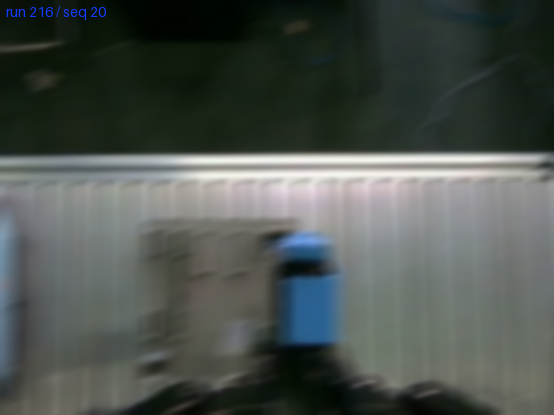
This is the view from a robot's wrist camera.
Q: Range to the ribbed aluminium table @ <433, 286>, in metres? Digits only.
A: 0.493
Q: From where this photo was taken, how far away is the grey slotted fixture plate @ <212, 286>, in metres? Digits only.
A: 0.471
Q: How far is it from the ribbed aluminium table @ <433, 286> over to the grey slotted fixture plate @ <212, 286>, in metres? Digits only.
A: 0.316
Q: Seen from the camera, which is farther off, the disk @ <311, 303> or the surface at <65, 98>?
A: surface at <65, 98>
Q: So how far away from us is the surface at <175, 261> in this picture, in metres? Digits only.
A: 0.468
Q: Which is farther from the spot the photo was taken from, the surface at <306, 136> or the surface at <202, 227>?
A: surface at <306, 136>
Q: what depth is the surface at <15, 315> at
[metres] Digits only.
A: 0.461
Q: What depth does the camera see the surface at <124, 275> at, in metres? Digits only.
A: 0.475
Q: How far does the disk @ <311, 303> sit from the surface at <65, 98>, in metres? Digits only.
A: 1.528
